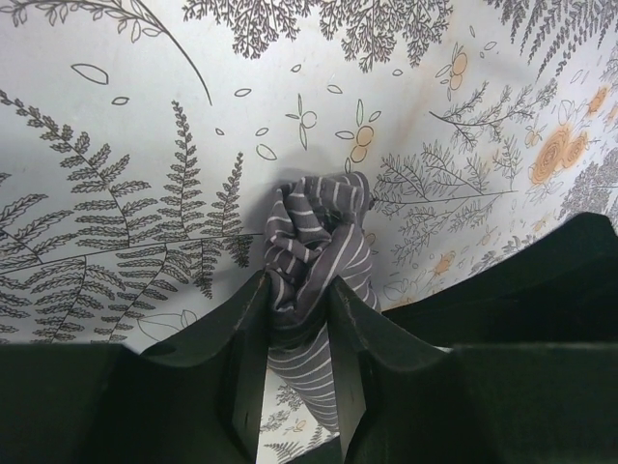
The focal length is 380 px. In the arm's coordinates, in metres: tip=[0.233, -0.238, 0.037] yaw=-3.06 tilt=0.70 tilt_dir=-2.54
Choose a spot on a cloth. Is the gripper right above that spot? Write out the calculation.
Cloth: at (316, 244)
Going straight down, the gripper lands at: (269, 256)
Error right in the image ≈ 0.007 m
Error up in the image ≈ 0.015 m
Image right, in the arm's axes = (cos(yaw), sin(yaw)) = (cos(-3.06), sin(-3.06)) = (-0.997, -0.082)
Image up, in the arm's axes = (-sin(yaw), cos(yaw)) = (0.082, -0.997)
Move = error right × image right + error up × image up = 0.007 × (-0.997, -0.082) + 0.015 × (0.082, -0.997) = (-0.006, -0.016) m
New position = tip + move = (0.233, -0.238) + (-0.006, -0.016) = (0.227, -0.254) m
Length of the move = √((-0.006)² + (-0.016)²) = 0.017 m
Lined up (within 0.02 m)? 0.017 < 0.02, so yes
